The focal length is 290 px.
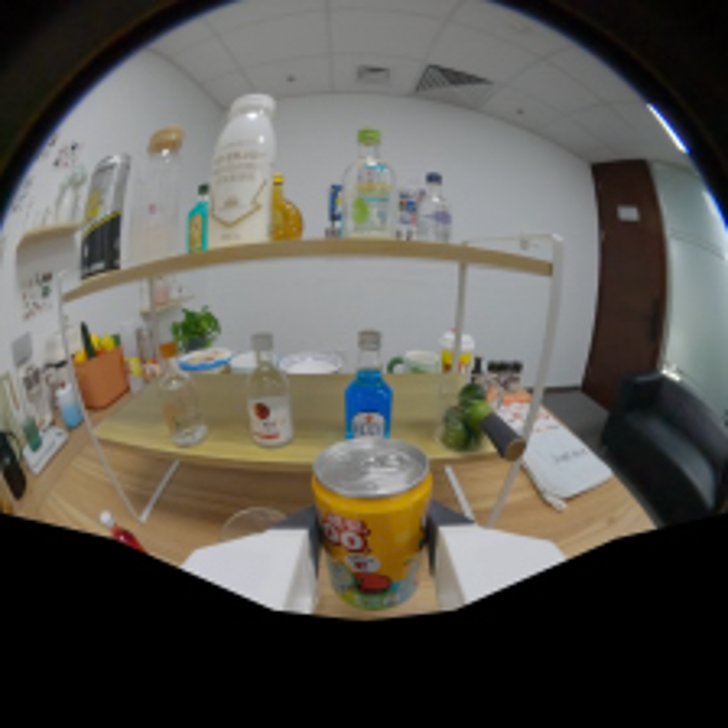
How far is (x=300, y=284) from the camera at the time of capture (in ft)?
6.276

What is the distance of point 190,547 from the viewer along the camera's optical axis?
254 millimetres

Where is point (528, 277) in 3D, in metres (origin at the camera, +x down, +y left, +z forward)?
(-0.735, -1.364, 2.001)

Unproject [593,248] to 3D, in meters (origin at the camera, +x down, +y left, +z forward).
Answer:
(-1.174, -2.284, 1.918)

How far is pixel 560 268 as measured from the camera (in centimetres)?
17.0

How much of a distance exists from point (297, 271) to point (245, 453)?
1846mm

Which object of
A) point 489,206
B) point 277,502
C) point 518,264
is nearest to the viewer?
point 518,264

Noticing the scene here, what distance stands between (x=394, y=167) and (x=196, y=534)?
7.221ft

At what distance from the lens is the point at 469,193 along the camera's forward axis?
5.740ft

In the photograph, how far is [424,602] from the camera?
0.216 metres

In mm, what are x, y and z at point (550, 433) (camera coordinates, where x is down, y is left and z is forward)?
(139, -383, 479)

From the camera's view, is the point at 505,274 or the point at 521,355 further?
the point at 521,355

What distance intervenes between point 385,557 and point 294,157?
87.64 inches

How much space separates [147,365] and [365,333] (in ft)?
2.264

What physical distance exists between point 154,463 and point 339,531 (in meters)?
0.497

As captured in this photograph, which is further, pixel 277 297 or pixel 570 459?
pixel 277 297

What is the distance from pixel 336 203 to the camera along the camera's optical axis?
67.32 inches

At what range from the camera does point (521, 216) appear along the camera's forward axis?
1817 mm

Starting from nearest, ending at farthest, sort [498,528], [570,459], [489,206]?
[498,528], [570,459], [489,206]

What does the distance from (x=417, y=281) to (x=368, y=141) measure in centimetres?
189.4

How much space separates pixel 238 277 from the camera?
6.071ft

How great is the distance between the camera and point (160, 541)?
0.246m

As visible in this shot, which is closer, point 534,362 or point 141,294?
point 141,294
